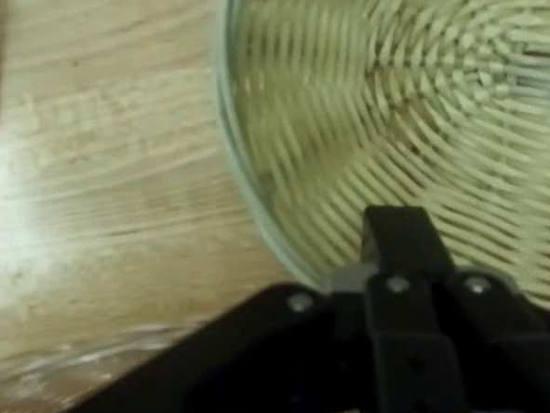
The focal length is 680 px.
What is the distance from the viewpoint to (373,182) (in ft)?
0.655

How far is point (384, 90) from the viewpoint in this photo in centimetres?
20.1

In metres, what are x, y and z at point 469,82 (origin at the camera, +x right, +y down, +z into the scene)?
(0.058, -0.037, 0.202)

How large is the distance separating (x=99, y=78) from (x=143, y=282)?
67 mm

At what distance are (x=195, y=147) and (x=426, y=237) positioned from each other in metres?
0.090

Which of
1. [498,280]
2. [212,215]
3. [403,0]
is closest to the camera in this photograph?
[498,280]

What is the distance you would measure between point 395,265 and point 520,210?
85 mm

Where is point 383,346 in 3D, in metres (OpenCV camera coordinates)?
(0.016, 0.020, 0.101)

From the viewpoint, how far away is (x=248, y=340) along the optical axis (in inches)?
4.25

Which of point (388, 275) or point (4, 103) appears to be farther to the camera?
point (4, 103)

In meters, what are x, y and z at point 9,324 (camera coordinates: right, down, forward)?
(-0.090, 0.040, 0.233)

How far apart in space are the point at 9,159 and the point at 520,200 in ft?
0.528

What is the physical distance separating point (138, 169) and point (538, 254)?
126 millimetres

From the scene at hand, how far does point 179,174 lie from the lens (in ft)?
0.709

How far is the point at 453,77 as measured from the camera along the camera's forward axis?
0.202m

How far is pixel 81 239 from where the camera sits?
8.81 inches

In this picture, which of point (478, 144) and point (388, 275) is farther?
point (478, 144)

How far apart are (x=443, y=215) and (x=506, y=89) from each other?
42 mm

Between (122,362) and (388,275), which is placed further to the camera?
(122,362)

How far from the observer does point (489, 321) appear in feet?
0.378

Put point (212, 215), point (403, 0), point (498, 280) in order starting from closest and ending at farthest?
1. point (498, 280)
2. point (403, 0)
3. point (212, 215)

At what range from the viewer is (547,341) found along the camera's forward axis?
0.103 meters

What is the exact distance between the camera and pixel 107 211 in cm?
22.1
